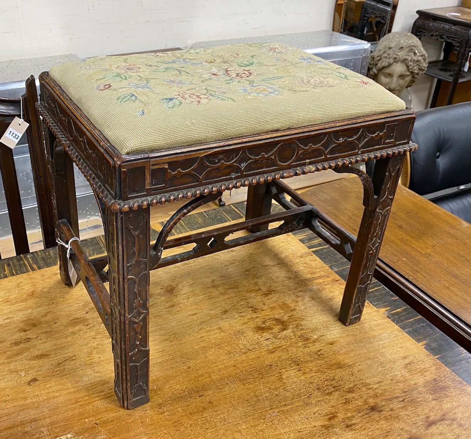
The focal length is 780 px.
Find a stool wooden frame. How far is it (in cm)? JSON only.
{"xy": [204, 186], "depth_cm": 108.9}
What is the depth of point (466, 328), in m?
1.423
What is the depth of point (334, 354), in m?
1.395
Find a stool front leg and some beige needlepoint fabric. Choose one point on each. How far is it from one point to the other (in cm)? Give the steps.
Stool front leg: pixel (129, 301), depth: about 114.1 cm
Beige needlepoint fabric: pixel (213, 94), depth: about 114.0 cm
Difference across the image: about 32.8 cm
Depth difference = 114.1 - 114.0 = 0.1 cm
Straight-line distance = sqrt(difference across the image^2 + depth difference^2) = sqrt(32.8^2 + 0.1^2) = 32.8 cm
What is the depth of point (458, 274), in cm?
157.4
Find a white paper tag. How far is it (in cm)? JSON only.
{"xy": [72, 273], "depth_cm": 147.3}
